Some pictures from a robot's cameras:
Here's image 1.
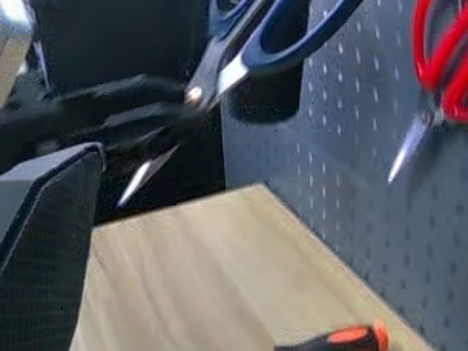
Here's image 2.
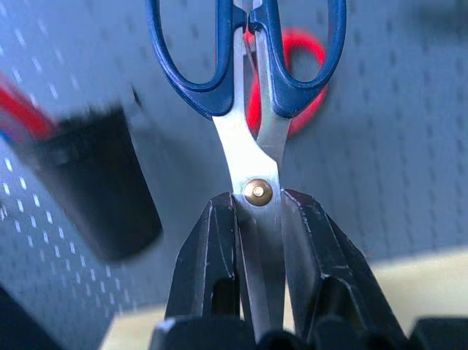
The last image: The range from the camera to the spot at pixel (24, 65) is 0.268 m.
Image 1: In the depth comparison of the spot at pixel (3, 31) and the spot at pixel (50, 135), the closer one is the spot at pixel (3, 31).
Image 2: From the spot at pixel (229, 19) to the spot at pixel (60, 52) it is 0.235 m.
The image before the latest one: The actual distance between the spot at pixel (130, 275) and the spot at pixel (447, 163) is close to 0.303 m.
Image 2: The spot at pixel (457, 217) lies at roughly 0.328 m from the camera.
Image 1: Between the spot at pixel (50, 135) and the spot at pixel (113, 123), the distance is 0.030 m.
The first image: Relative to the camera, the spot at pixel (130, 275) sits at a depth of 0.569 m.
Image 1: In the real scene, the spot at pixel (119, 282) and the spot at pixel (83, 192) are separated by 0.479 m, point to point.
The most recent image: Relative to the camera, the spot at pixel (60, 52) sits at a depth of 0.262 m.
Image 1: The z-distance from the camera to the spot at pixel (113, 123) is 0.286 m.
